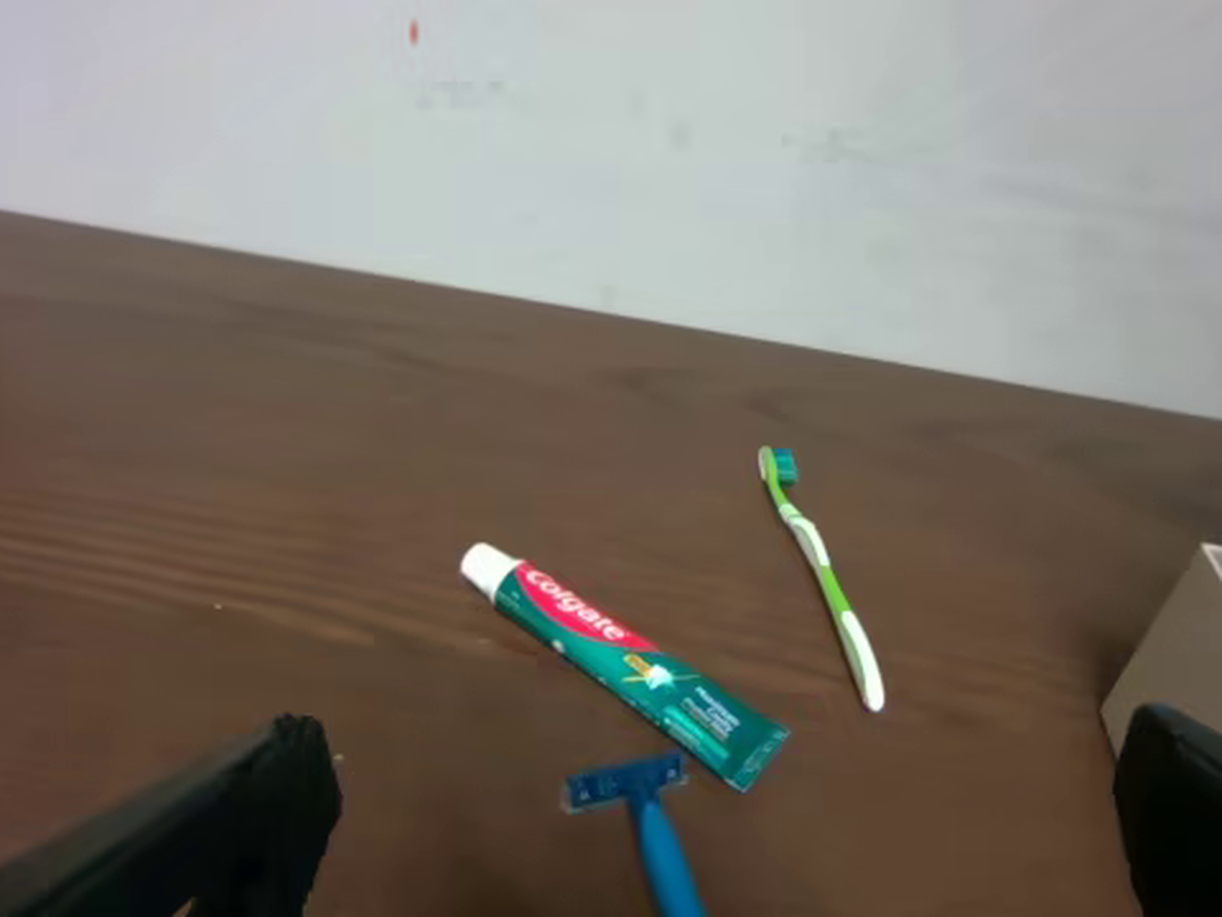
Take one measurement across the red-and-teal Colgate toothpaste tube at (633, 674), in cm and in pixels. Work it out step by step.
True size ≈ 14.6 cm
Edge pixels: (461, 561), (767, 762)
Apparent size = √((767 − 461)² + (762 − 561)²) = 366 px
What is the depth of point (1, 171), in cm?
57.8
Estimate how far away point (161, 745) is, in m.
0.27
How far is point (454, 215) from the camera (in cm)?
57.9
